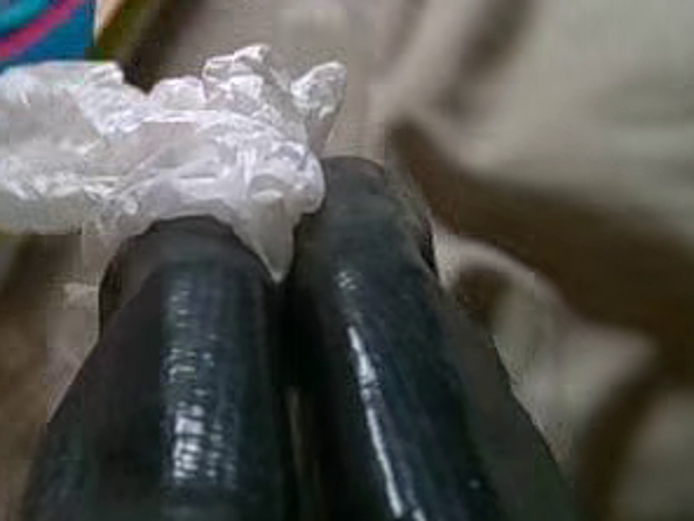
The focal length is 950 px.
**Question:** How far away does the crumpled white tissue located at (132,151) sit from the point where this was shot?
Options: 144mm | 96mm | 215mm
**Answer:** 96mm

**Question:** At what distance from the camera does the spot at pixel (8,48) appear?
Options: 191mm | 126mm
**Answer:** 191mm

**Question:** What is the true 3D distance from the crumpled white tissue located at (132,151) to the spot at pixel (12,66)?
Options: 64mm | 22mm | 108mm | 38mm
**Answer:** 108mm

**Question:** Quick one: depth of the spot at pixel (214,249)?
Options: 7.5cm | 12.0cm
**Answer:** 7.5cm

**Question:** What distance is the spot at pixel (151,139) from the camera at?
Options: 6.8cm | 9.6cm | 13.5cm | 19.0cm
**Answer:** 9.6cm

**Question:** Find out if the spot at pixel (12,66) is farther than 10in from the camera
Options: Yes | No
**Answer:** No

